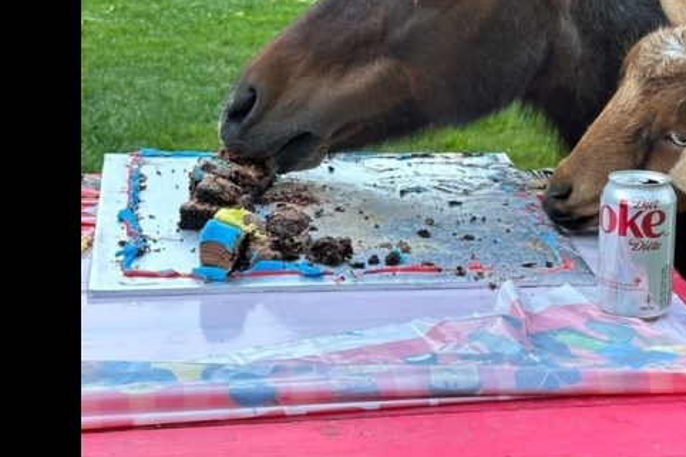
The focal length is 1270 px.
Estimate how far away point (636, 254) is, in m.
2.043
